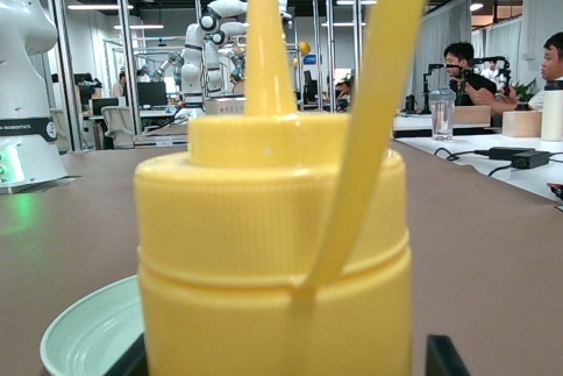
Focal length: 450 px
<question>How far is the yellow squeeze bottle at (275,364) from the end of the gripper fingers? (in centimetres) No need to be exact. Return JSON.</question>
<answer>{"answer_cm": 7}</answer>
